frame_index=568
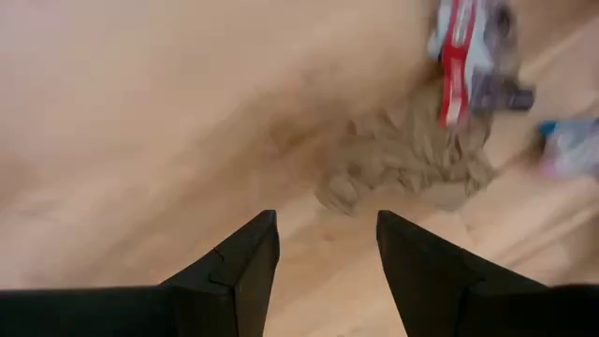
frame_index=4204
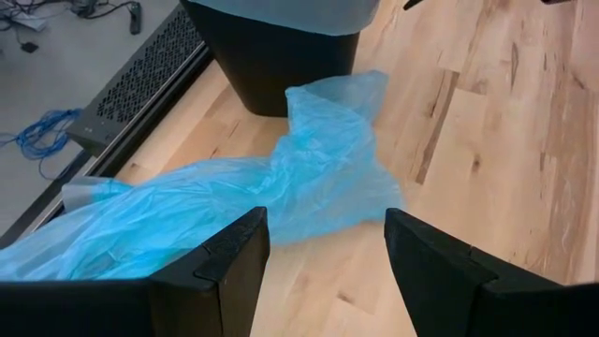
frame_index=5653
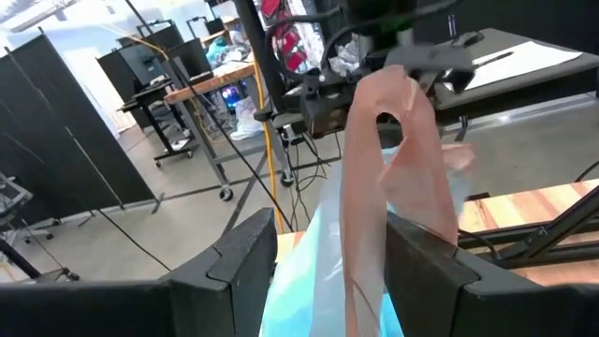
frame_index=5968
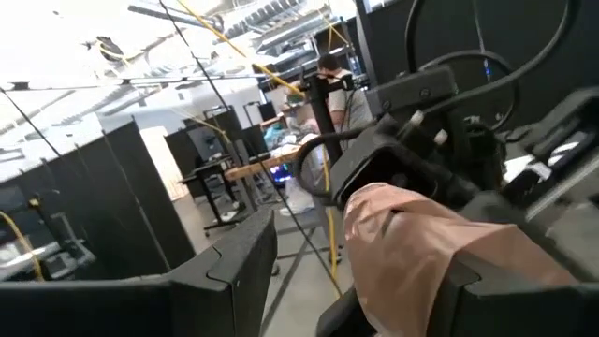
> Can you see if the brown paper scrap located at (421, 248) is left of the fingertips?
No.
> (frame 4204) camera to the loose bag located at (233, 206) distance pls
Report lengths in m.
0.250
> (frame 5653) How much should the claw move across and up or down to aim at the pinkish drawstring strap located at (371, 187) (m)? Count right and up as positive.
(0.012, 0.017)
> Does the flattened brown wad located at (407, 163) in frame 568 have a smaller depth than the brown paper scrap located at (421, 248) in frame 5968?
No.
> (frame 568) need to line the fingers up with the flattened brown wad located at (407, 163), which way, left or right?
right
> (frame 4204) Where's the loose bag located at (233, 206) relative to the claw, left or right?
left
